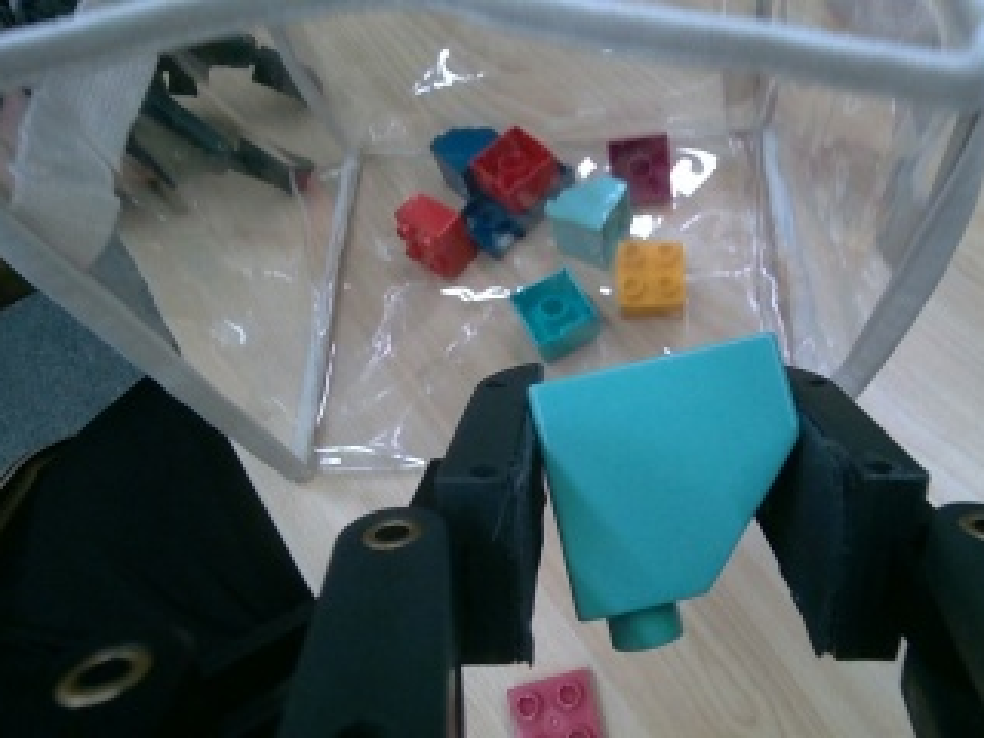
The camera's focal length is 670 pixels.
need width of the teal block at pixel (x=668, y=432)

Around 2.8 centimetres.

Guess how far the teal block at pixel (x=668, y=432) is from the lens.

Around 8.4 centimetres.

